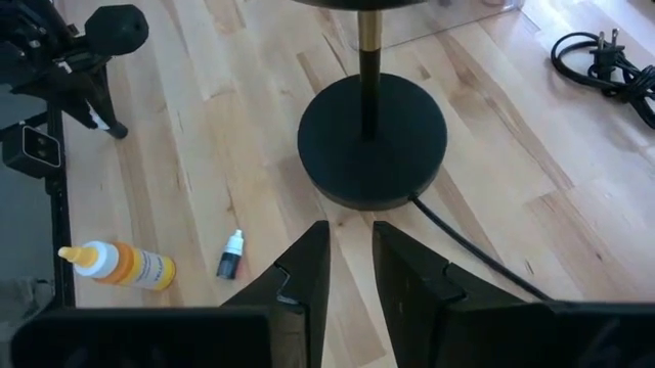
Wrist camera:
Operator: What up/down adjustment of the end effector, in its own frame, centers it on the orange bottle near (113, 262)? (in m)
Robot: 0.095 m down.
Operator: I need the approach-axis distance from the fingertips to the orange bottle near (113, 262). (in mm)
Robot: 125 mm.
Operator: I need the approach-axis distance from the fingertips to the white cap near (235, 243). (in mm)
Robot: 190 mm.
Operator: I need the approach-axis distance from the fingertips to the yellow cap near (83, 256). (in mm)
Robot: 114 mm.
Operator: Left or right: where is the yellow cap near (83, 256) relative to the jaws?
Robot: Left.
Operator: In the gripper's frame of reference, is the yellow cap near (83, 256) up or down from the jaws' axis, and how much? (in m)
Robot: 0.082 m down.
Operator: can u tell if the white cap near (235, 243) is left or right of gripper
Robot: Left.
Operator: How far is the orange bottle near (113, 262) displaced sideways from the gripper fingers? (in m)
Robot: 0.179 m left.
